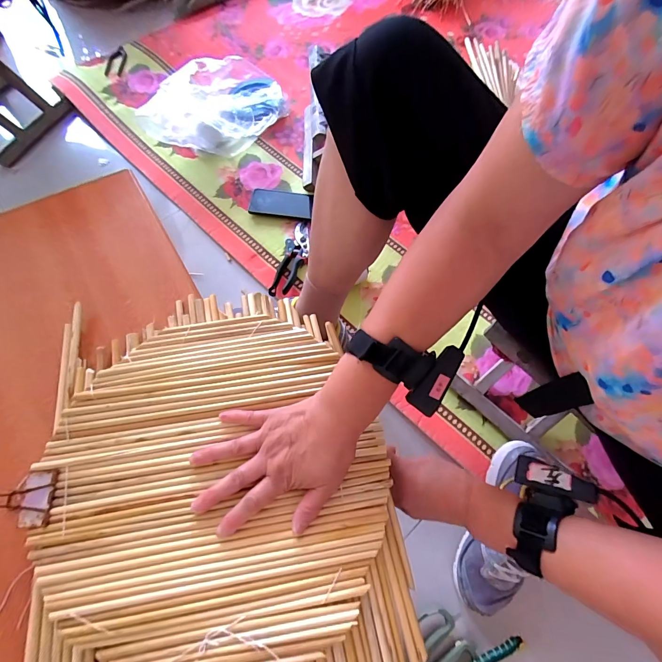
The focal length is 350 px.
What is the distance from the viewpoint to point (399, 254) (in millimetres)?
780

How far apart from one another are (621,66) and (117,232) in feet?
1.81

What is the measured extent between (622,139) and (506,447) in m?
0.49

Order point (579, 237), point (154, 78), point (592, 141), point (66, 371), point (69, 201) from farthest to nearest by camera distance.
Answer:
point (154, 78), point (69, 201), point (66, 371), point (579, 237), point (592, 141)

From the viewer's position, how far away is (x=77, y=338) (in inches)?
16.21

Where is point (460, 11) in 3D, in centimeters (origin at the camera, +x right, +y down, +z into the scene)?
(42.9, -106.3, 116.2)

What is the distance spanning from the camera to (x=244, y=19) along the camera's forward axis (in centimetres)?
104.3

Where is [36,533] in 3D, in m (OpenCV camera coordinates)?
(-0.274, 0.189, 0.325)

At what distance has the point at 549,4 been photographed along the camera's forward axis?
121.7cm

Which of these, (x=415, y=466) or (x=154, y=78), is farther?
(x=154, y=78)

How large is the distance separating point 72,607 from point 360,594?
0.26 meters

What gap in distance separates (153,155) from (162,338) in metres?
0.65

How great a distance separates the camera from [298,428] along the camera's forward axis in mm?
348

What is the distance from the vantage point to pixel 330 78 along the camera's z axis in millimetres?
338

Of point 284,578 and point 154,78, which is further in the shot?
point 154,78

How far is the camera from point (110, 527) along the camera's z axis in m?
0.33

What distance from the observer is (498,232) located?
275 millimetres

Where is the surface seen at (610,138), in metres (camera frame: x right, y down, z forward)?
(0.151, -0.104, 0.189)

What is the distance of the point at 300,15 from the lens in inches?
42.68

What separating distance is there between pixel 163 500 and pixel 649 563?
0.42 m

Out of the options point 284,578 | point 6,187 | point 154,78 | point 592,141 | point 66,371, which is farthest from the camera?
point 154,78

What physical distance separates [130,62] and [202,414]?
107.5 centimetres

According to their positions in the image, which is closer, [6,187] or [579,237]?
[579,237]
